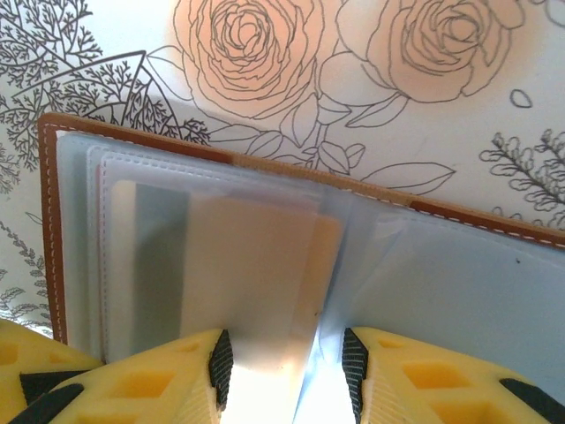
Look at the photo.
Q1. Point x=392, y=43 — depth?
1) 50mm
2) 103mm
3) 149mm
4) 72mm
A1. 4)

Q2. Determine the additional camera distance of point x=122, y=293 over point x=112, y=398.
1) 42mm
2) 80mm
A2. 1)

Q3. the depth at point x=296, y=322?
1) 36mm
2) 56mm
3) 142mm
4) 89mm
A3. 4)

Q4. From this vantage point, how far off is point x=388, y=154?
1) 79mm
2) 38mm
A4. 1)

